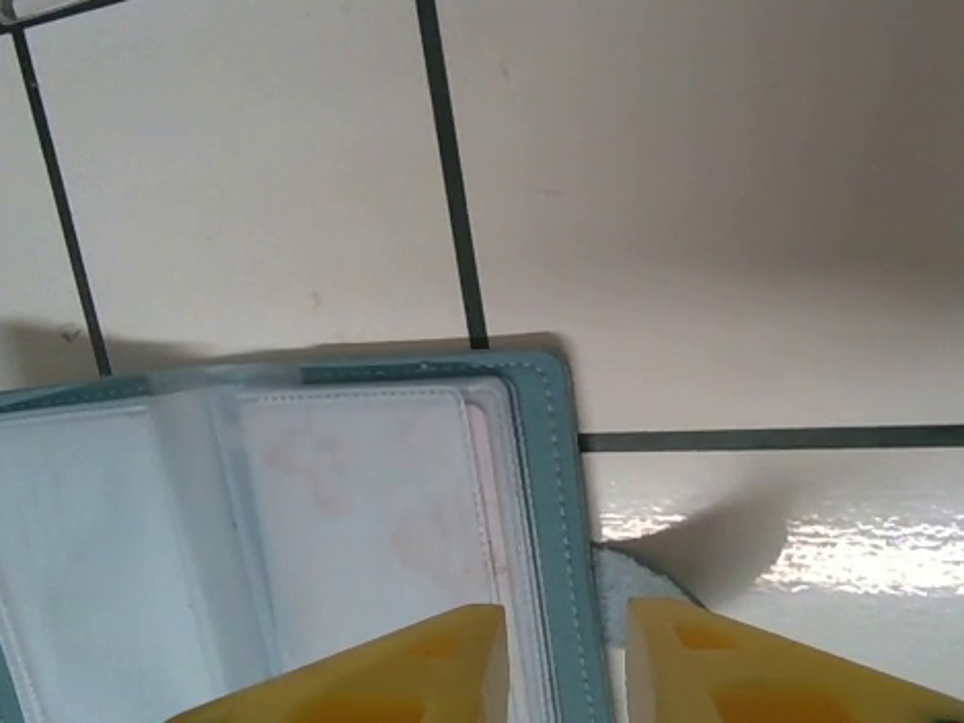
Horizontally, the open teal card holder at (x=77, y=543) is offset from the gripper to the left.
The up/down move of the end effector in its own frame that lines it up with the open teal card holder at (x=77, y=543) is 5 centimetres down.
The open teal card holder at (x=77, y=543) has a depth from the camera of 18 centimetres.
